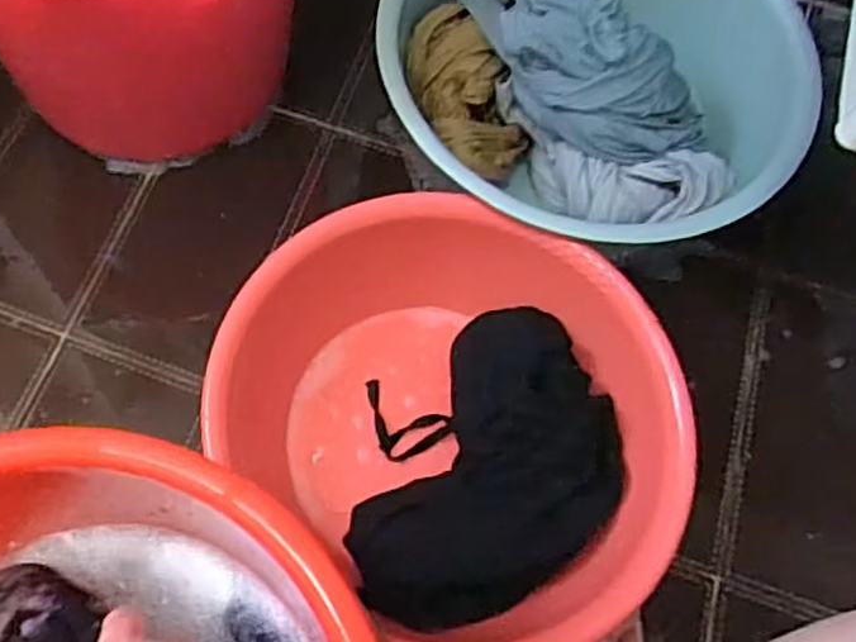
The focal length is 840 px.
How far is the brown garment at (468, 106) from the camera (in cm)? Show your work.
Opposite edges: (417, 22), (513, 168)
Physical size: about 16.3 cm
Size in pixels = sqrt((513 - 417)^2 + (168 - 22)^2) = 175 px
Distance = focal length * physical size / size in pixels = 840 * 16.3 / 175 = 78.2 cm
